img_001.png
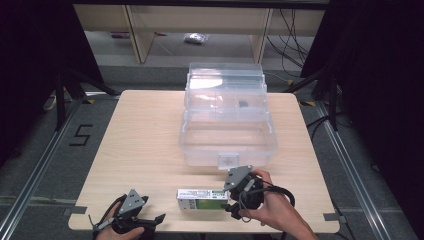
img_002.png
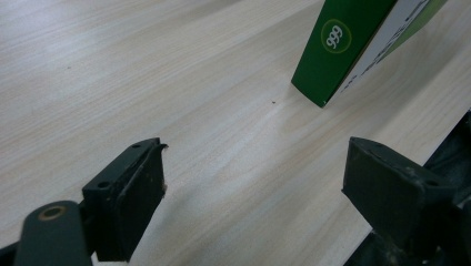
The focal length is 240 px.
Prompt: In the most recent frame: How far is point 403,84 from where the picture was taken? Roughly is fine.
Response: 17 centimeters

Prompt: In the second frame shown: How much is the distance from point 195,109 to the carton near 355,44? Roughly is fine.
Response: 9 centimeters

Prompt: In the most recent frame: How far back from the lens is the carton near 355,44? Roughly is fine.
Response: 12 centimeters

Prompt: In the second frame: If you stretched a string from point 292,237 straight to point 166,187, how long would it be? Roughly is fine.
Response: 6 centimeters

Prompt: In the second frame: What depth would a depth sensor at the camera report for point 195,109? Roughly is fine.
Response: 14 centimeters

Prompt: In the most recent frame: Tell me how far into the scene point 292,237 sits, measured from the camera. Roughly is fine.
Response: 11 centimeters

